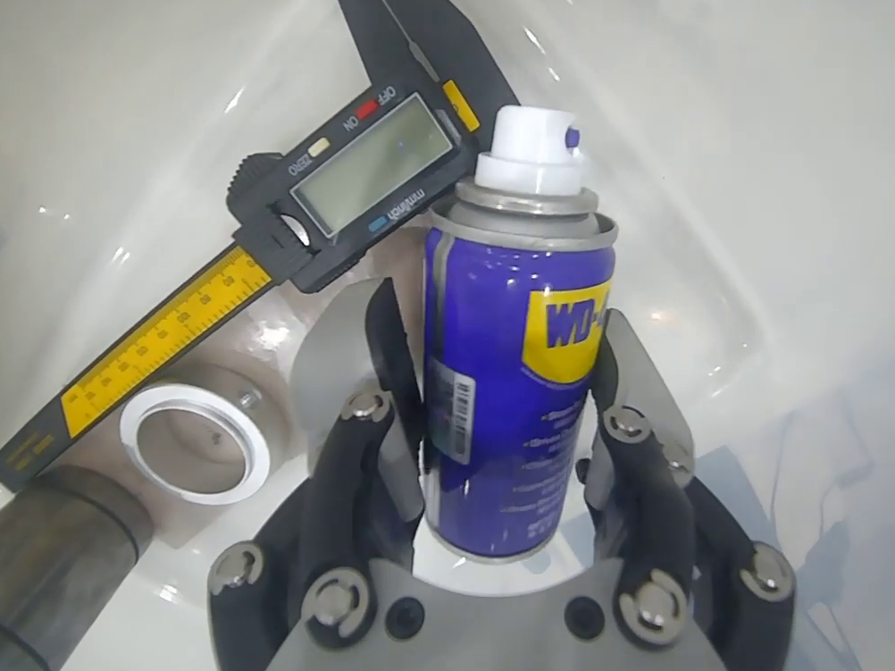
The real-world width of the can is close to 41mm.
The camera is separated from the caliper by 106mm.
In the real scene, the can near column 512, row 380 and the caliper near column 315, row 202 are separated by 65mm, point to point.
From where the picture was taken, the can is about 99mm away.
